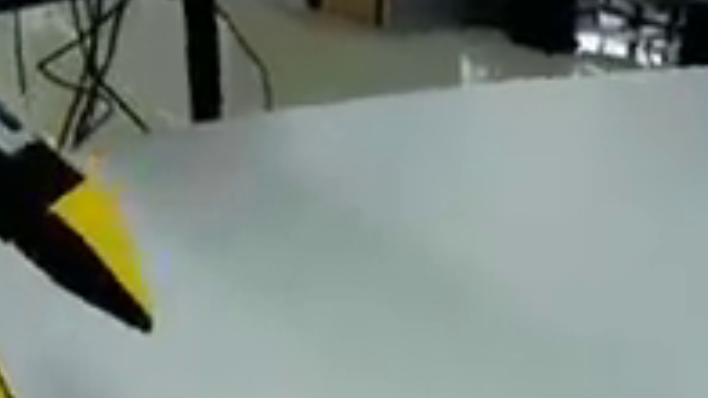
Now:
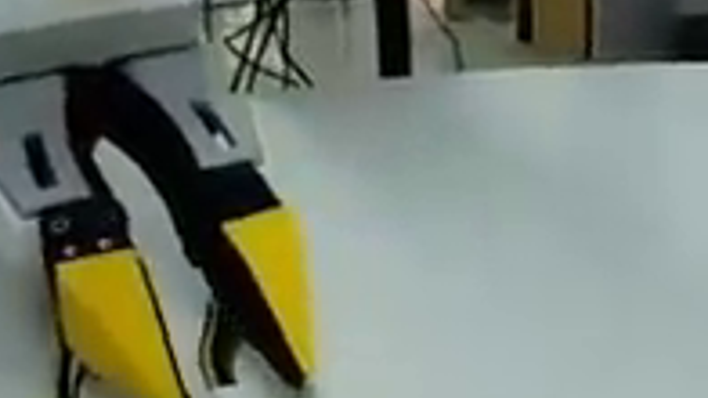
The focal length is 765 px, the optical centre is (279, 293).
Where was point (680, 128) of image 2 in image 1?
[484, 168]
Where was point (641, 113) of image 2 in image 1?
[446, 151]
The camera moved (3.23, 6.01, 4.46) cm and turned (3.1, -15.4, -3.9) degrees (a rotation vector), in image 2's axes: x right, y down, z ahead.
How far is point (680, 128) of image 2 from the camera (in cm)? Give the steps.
In image 1: (484, 168)
Lens distortion: too large to triangulate
Depth ~ 44.4 cm
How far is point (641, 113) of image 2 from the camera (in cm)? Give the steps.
In image 1: (446, 151)
Lens distortion: too large to triangulate
Depth ~ 48.1 cm
